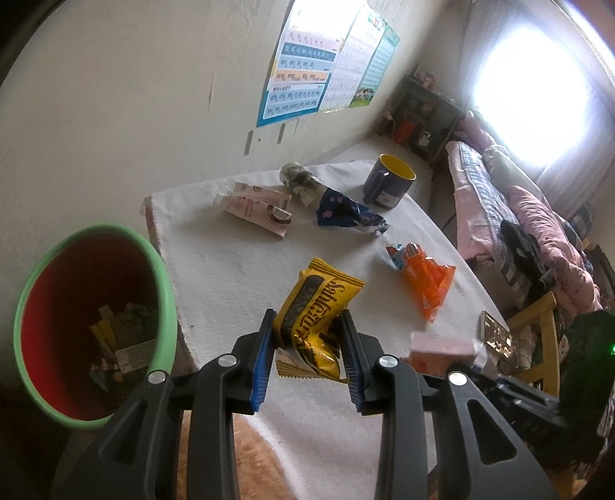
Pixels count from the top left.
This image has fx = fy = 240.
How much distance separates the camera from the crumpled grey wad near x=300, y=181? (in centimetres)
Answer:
36.5 centimetres
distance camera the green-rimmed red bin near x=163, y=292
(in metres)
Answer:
0.194 metres
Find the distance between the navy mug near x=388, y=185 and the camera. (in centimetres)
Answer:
40.8 centimetres
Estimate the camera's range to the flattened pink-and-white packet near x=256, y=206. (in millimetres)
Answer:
306 millimetres
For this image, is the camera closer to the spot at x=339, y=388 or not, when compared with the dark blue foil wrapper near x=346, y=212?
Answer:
Yep
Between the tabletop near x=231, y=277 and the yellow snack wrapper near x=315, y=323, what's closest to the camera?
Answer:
The yellow snack wrapper
